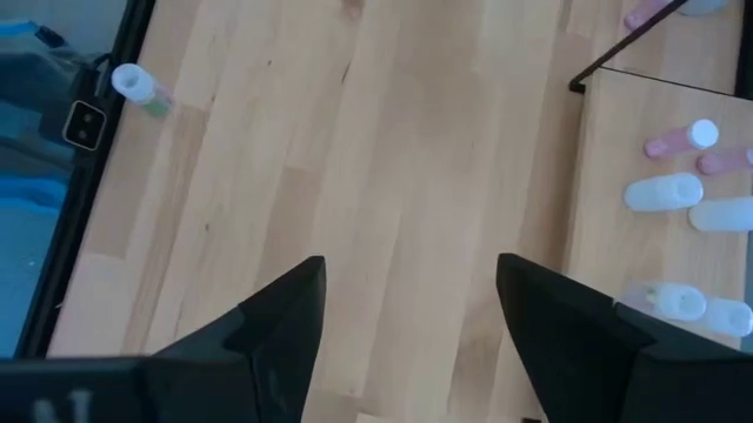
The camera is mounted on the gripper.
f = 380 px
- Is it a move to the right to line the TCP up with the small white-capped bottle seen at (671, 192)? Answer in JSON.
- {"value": true}
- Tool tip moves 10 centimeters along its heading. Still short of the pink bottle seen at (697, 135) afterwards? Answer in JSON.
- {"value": true}
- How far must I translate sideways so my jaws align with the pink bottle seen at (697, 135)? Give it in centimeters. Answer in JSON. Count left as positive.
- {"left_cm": -29}
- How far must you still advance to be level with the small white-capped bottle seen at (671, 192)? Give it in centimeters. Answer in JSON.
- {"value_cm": 24}
